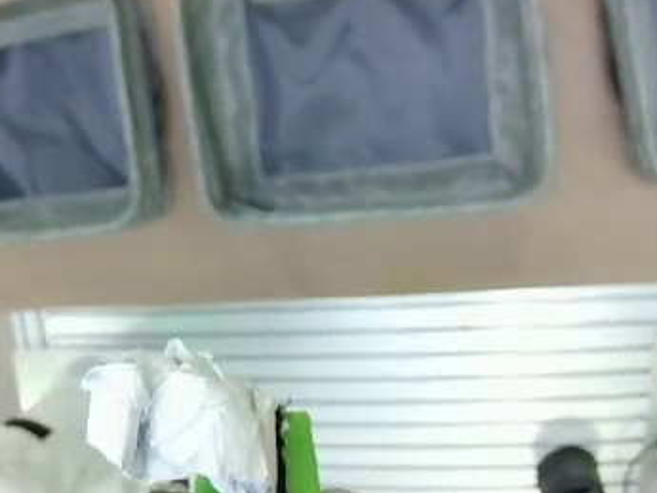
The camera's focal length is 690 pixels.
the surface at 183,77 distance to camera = 54.6 cm
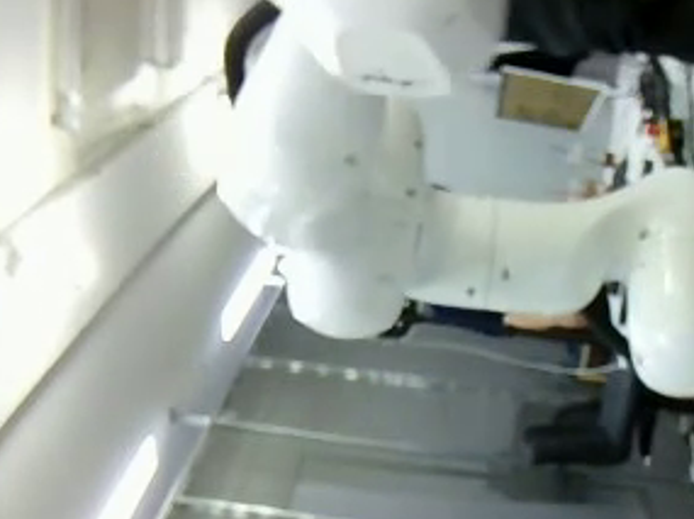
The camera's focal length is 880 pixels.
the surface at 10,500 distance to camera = 286.2 cm
